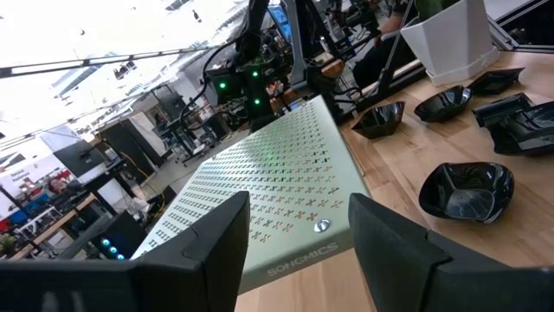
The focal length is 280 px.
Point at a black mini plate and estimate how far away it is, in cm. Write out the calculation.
Position in the image: (372, 129)
Edges: (352, 129), (402, 116)
Size in pixels = sqrt((402 - 352)^2 + (129 - 116)^2) = 52 px
True size: about 10.1 cm
Depth = focal length * true size / size in pixels = 280 * 10.1 / 52 = 54.4 cm
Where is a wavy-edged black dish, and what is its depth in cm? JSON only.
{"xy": [466, 193], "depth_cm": 29.4}
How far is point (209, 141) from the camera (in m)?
4.028
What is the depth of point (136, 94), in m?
4.425
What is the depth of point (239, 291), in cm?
17.0
